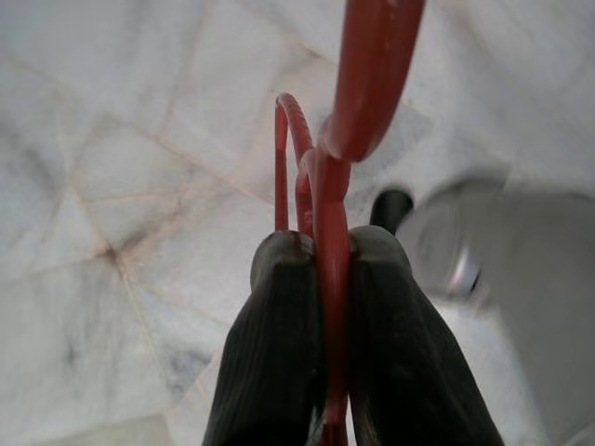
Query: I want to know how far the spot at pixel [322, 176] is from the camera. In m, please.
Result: approx. 0.074 m
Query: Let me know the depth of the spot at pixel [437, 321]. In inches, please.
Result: approx. 2.5 in
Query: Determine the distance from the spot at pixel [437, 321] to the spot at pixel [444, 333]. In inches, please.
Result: approx. 0.1 in
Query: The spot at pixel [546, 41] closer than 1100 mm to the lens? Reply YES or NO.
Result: YES
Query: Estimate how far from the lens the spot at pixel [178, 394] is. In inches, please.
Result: approx. 27.3 in
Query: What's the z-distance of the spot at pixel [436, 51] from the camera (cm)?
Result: approx. 59.7 cm
